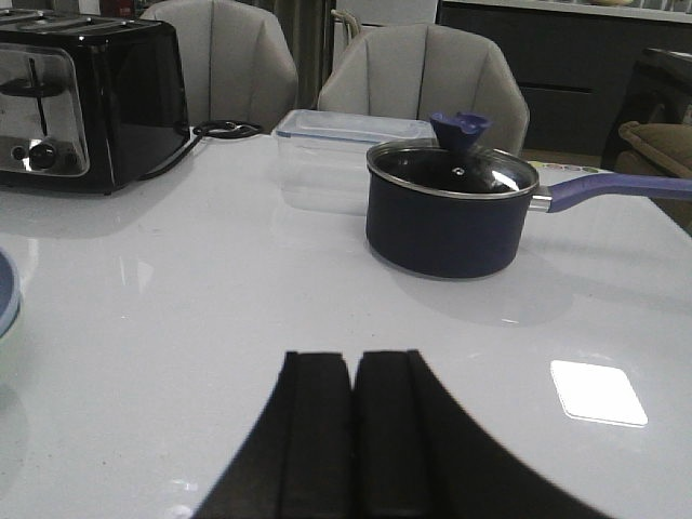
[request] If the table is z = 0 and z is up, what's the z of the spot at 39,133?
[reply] Approx. 0.073 metres
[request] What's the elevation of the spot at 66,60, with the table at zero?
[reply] Approx. 0.153 metres
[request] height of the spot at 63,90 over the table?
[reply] Approx. 0.122 metres
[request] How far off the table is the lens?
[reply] Approx. 0.257 metres
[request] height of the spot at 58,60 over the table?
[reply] Approx. 0.152 metres
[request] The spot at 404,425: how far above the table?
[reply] Approx. 0.189 metres
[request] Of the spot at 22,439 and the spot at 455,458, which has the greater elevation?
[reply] The spot at 455,458
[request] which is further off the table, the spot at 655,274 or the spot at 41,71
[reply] The spot at 41,71
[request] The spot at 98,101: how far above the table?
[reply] Approx. 0.112 metres
